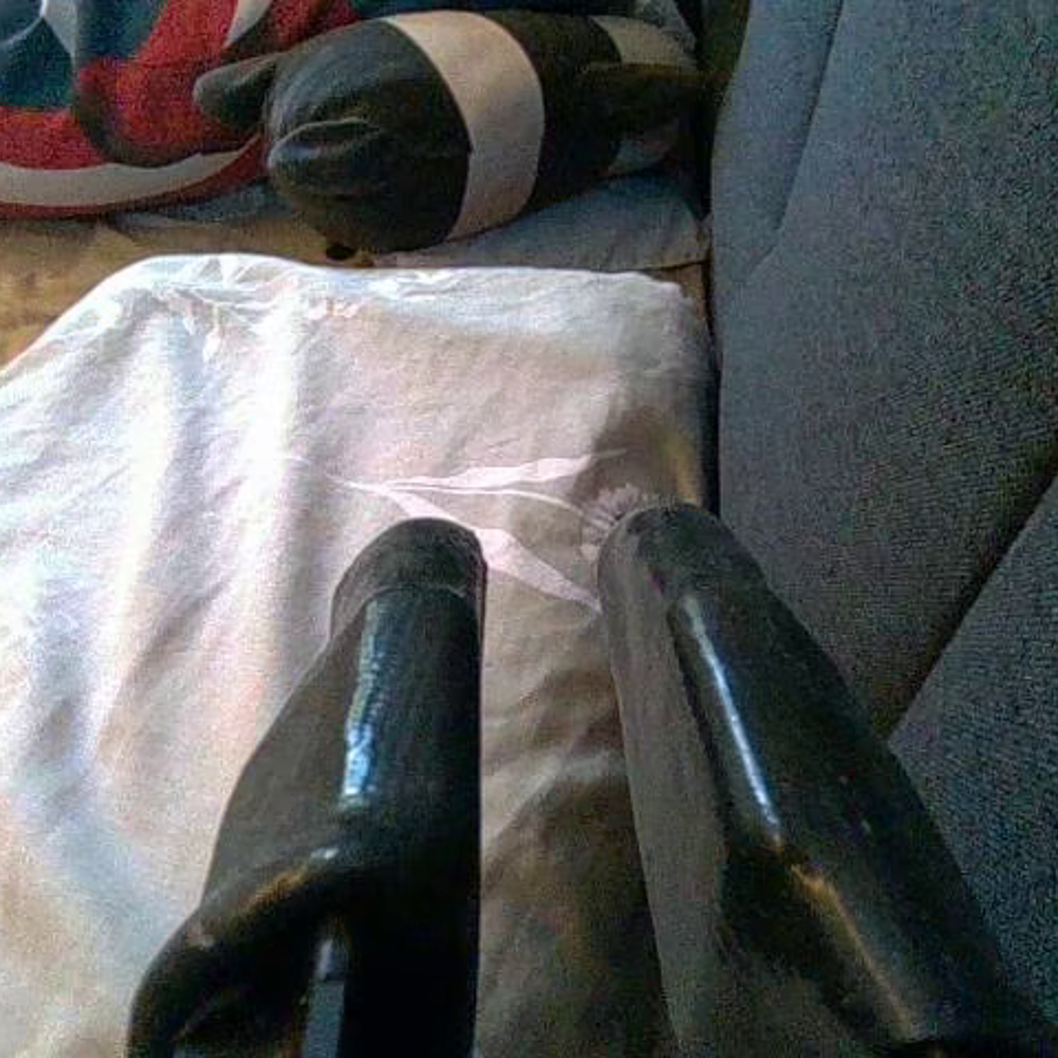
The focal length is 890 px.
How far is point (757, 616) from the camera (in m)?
0.072
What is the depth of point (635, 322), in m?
0.419
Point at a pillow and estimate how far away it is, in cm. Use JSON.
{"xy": [417, 131], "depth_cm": 54.4}
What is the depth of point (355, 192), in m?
0.575
